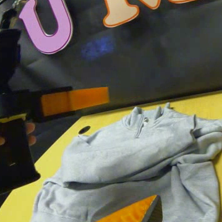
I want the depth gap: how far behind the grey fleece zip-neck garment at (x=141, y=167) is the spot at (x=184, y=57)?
23.6 centimeters
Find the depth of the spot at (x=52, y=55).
81.3 centimeters
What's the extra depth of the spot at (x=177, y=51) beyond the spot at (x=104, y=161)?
15.6 centimeters
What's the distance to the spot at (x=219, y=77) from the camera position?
55.4 centimeters
